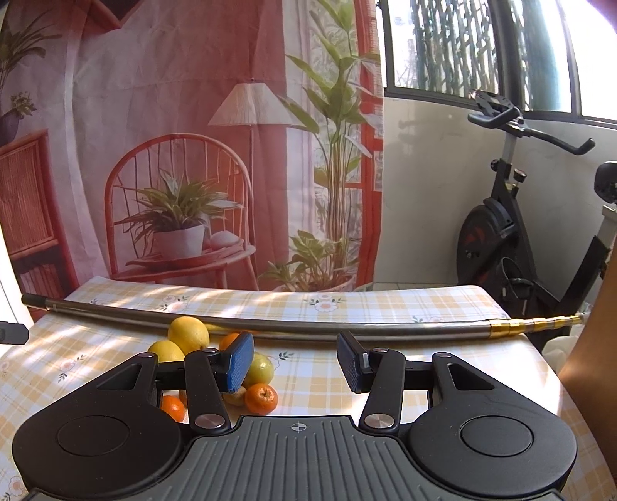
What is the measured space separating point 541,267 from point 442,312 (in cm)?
89.5

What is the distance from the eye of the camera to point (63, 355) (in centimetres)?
34.7

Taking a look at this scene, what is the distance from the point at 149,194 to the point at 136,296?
277 millimetres

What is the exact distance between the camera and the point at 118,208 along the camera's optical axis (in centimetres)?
62.7

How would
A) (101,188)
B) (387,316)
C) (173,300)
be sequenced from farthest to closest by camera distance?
1. (101,188)
2. (173,300)
3. (387,316)

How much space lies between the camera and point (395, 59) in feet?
3.795

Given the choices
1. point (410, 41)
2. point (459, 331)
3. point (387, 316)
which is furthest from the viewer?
point (410, 41)

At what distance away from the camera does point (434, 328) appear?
375mm

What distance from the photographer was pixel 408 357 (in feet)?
1.184

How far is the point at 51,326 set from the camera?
41.5cm

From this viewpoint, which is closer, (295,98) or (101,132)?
(101,132)

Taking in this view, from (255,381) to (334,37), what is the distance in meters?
0.961

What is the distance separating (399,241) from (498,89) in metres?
1.130

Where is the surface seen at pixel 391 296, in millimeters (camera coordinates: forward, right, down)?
(513, 179, 50)

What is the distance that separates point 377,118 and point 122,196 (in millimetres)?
845

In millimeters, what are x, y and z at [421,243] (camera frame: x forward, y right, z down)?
(1407, 663, -136)

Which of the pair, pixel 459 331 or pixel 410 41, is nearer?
pixel 459 331

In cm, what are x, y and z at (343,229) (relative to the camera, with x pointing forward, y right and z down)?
(98.4, 16.8, -13.8)

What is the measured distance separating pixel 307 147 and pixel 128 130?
0.512 meters

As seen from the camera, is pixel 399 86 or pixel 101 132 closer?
pixel 101 132

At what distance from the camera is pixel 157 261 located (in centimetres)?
72.9

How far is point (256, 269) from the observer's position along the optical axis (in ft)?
2.946

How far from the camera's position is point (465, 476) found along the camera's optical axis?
0.121 ft
